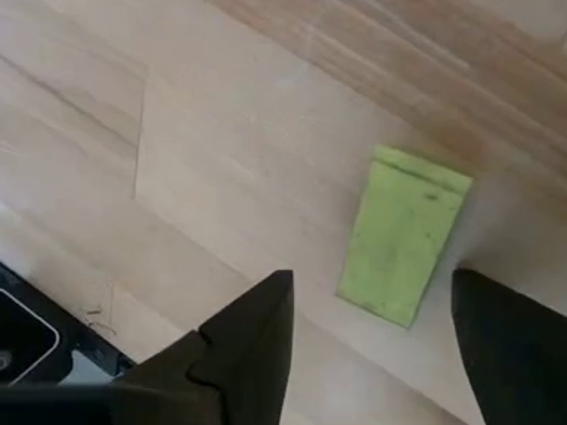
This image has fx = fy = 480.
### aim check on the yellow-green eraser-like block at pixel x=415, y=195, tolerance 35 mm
Yes

